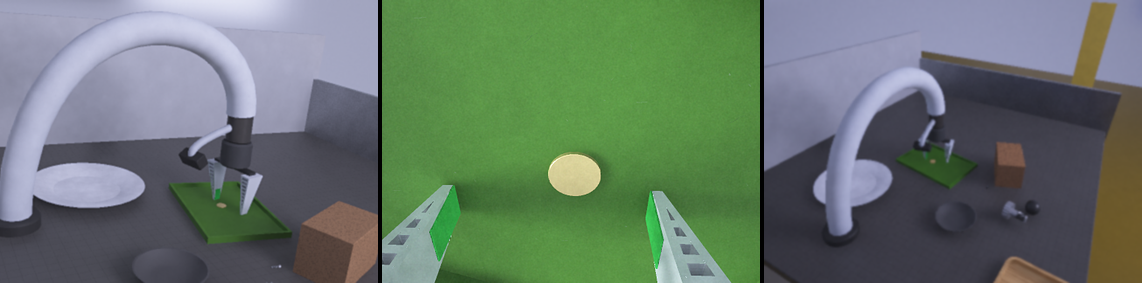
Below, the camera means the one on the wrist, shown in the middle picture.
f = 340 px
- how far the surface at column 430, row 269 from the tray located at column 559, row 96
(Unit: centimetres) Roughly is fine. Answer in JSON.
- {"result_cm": 7}
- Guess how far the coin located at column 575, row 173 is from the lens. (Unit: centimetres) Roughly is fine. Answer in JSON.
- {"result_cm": 12}
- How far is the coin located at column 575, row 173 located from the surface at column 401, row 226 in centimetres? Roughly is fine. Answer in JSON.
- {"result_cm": 6}
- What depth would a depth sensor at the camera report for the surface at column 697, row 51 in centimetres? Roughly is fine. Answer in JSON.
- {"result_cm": 10}
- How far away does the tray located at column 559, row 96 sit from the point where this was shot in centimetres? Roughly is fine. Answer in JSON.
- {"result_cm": 11}
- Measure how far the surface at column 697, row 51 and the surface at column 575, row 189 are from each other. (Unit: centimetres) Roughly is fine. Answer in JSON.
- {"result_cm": 6}
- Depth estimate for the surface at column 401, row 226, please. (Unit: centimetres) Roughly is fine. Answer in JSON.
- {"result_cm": 11}
